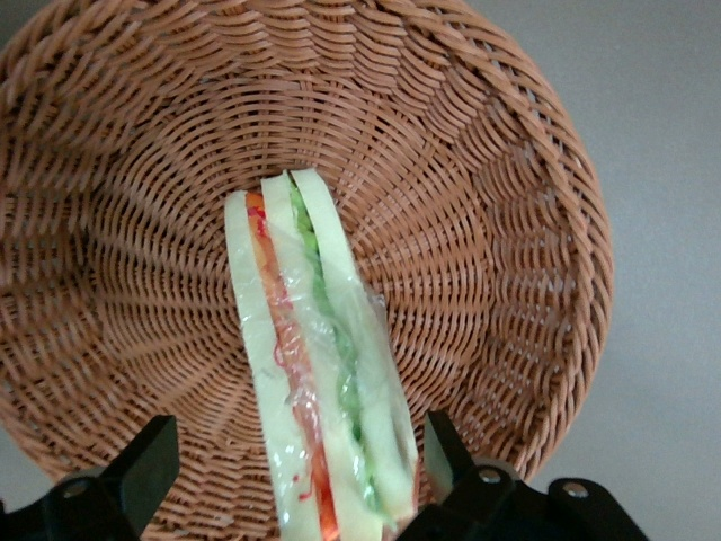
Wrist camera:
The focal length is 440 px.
Query: Tell me if the spot at pixel (363, 320) is nearer to the camera than 0.087m. (Y/N)
Result: N
Query: What's the z-distance of the spot at pixel (150, 396) from the camera?
Result: About 0.251m
Query: how far away is the basket at pixel (496, 227) from the camera in this shot
Result: About 0.219m
Query: what is distance of the sandwich at pixel (320, 372) to the camera
Result: About 0.152m
Query: Pick the nearer of the spot at pixel (23, 157) and the spot at pixel (184, 429).
Result: The spot at pixel (23, 157)
Query: Range to the spot at pixel (399, 420)?
Result: About 0.155m
